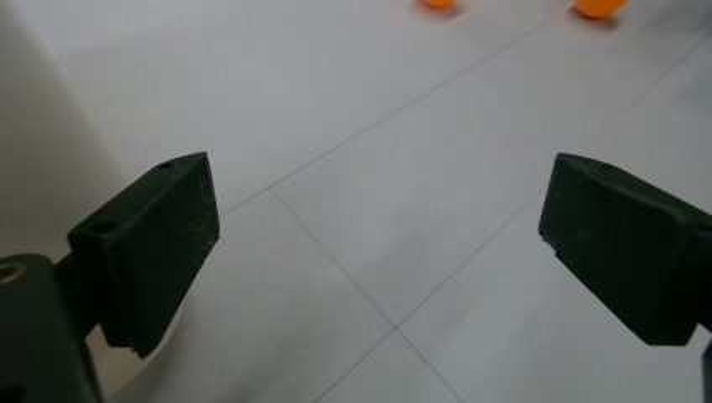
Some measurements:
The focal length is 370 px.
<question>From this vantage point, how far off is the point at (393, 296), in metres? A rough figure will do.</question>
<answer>0.16 metres</answer>
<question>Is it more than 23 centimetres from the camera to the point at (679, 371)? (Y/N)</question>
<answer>N</answer>
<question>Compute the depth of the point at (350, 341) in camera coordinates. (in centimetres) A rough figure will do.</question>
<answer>14 centimetres</answer>
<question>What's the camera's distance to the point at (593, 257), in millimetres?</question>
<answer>75 millimetres</answer>
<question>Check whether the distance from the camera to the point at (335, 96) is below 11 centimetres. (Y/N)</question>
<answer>N</answer>
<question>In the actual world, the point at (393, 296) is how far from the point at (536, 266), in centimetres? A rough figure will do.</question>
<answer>7 centimetres</answer>
